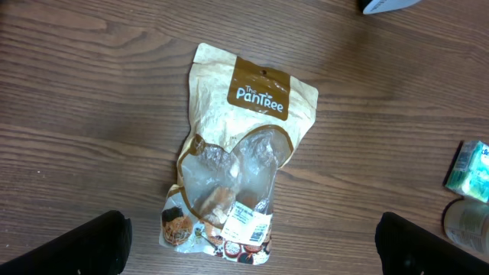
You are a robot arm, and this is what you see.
To reach the green packet, does the tan pouch need to go left or right, judging by the image? Answer: right
To place the green packet at the tan pouch, would a person move it down or up in the picture? Answer: up
so is the white barcode sticker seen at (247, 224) more than 450 mm from the fingertips in a straight line or what? Return a boolean. Answer: false
Determine whether a 400 mm forward translation of the gripper leaves the fingertips short of the point level with the green packet. Return a boolean. Answer: false
